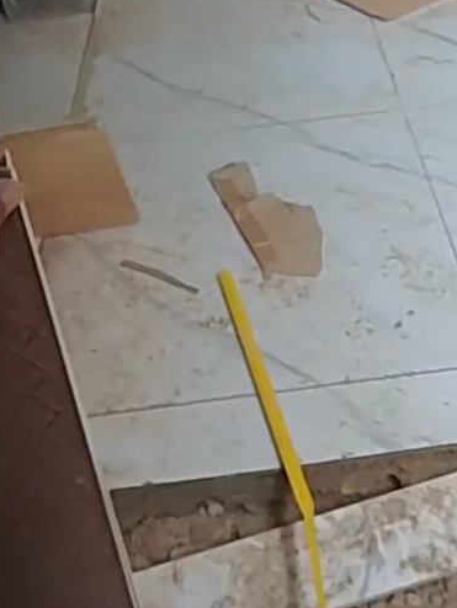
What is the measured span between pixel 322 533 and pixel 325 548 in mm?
14

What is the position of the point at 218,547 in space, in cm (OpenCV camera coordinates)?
(-0.8, 22.5, 79.1)

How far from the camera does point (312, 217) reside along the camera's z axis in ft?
3.418

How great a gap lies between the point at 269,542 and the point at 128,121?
2.360 feet

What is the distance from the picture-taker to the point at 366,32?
1399 mm

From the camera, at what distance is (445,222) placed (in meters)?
0.998

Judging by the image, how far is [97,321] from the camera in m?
0.966

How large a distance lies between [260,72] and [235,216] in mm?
398

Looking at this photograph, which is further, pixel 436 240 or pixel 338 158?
pixel 338 158

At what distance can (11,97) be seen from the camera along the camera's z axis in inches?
52.26

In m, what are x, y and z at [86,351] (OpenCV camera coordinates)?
(-0.152, 0.050, 0.921)

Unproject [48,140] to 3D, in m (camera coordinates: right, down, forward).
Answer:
(-0.191, -0.175, 0.893)

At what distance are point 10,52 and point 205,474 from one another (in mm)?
964

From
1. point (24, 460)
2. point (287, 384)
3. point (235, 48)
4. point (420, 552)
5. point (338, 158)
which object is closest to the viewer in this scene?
point (24, 460)

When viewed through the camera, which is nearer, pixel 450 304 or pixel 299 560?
pixel 299 560

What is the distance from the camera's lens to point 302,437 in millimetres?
801

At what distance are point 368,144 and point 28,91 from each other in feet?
1.879

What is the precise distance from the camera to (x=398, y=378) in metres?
0.839

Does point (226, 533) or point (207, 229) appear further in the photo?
point (207, 229)

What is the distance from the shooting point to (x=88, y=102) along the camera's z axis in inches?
52.50

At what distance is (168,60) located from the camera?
1411mm

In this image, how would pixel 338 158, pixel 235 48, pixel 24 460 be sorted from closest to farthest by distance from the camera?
pixel 24 460, pixel 338 158, pixel 235 48

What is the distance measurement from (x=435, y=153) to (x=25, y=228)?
0.781 meters
